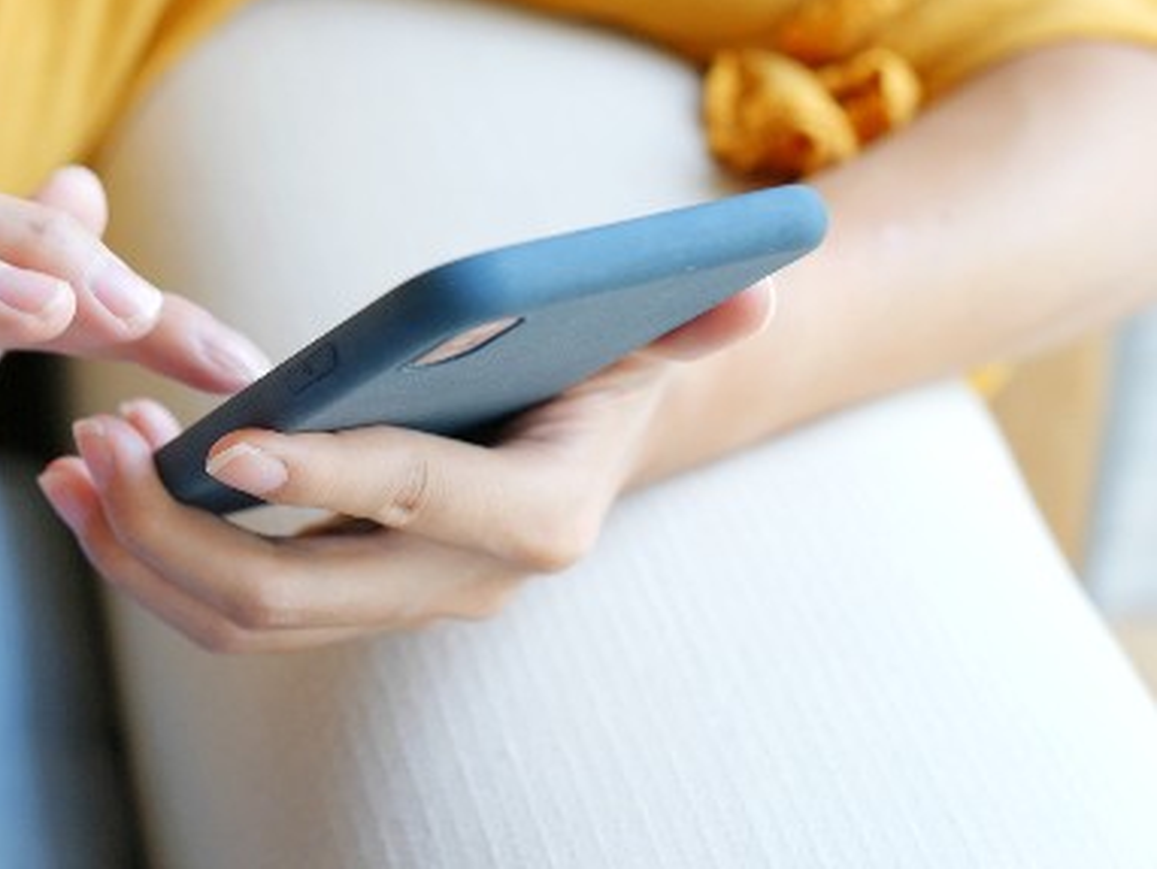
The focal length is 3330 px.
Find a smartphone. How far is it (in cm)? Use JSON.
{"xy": [507, 331], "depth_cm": 65.9}
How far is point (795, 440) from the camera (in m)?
0.860
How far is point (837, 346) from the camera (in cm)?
86.5
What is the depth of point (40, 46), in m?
0.966
